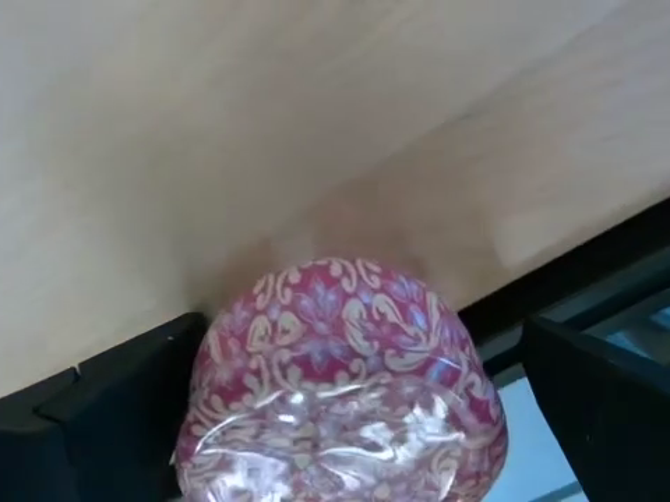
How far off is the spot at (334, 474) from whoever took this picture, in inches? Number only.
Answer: 3
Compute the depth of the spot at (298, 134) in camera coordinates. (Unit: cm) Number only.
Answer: 9
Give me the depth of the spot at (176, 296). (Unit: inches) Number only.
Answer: 4
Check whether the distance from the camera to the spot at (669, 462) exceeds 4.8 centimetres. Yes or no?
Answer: yes
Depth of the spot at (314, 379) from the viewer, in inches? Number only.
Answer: 3
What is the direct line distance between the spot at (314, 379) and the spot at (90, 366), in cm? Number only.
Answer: 4
